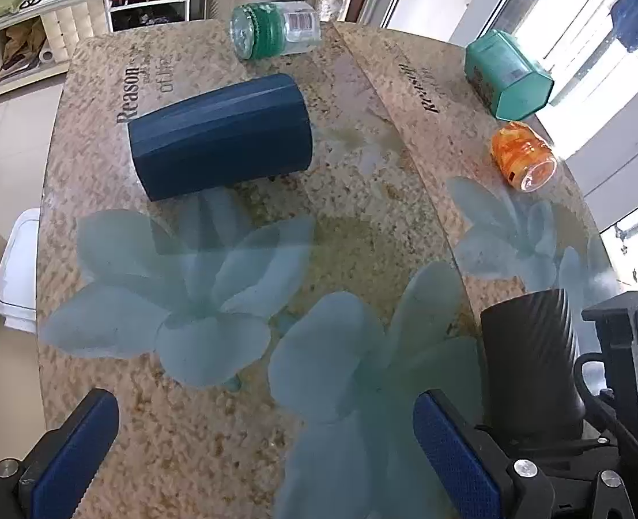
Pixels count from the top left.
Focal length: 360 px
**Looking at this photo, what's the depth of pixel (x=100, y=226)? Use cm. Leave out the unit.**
21.9

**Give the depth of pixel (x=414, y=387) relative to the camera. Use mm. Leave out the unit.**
234

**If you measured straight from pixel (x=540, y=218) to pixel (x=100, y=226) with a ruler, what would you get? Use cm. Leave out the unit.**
44.0

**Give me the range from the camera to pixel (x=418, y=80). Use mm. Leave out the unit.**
392

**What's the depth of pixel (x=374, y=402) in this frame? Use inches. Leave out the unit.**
8.8

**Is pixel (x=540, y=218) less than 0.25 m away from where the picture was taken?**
nope

